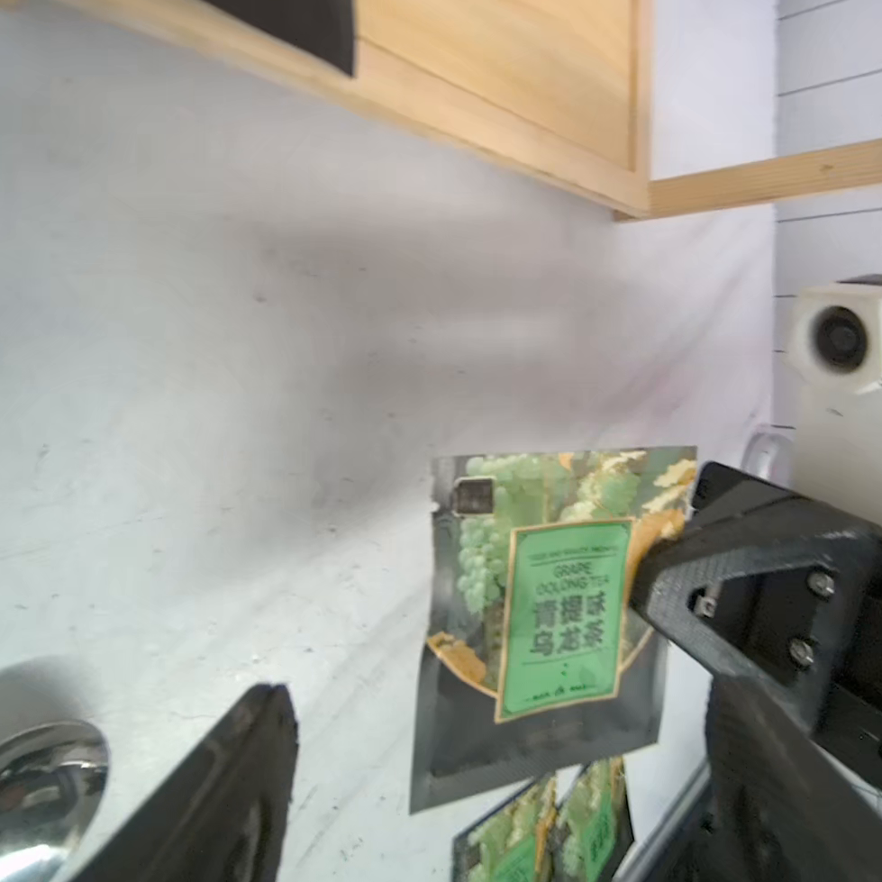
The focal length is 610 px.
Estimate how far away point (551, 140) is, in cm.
28.3
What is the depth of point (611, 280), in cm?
37.9
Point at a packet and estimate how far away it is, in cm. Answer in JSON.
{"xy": [541, 667], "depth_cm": 15.1}
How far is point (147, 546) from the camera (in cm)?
17.0
